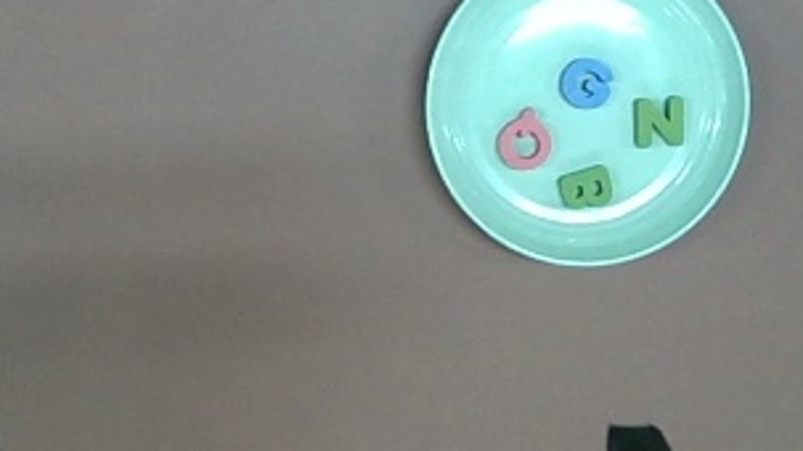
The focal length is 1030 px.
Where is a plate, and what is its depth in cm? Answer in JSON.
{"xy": [587, 94], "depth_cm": 63.8}
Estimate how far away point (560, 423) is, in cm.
65.5
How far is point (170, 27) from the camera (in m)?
0.638
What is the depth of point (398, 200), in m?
0.646
